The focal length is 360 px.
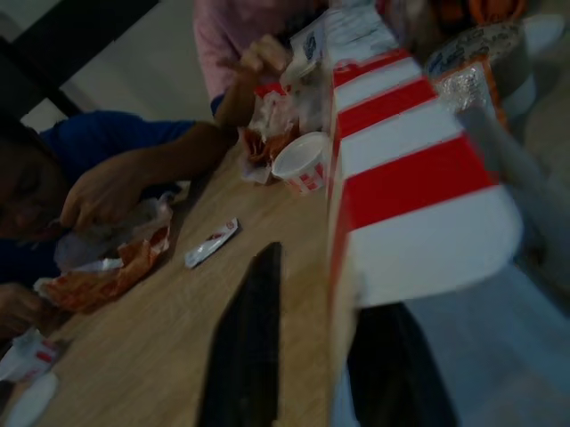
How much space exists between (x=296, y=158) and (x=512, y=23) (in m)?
0.24

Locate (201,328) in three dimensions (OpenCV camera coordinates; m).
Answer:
(-0.084, 0.111, 0.347)

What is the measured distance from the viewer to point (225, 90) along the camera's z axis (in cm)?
75.2

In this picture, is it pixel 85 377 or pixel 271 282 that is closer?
pixel 271 282

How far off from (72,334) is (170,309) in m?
0.20

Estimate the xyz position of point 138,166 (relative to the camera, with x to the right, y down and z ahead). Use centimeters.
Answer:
(-22.6, -7.1, 53.9)

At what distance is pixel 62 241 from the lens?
60.9 centimetres

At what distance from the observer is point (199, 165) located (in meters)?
0.62

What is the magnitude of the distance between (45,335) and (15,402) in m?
0.12

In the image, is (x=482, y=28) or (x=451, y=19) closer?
(x=482, y=28)

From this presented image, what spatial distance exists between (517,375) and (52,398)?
46.8cm

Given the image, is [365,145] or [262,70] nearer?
[365,145]

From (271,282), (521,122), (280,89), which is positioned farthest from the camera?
(280,89)

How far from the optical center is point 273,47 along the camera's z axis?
1.576 ft

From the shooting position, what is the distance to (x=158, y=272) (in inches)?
19.11

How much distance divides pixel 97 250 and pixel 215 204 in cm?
23.7

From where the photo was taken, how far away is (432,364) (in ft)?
0.22

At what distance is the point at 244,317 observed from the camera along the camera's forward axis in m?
0.07

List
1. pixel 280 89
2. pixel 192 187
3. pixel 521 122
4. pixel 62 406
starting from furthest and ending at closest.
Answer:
pixel 192 187, pixel 280 89, pixel 62 406, pixel 521 122

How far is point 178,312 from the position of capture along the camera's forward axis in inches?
15.33

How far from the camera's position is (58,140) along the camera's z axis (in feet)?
2.08

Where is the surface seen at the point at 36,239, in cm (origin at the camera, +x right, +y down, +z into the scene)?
(-43.4, 4.5, 61.2)

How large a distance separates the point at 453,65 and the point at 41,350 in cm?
59.4
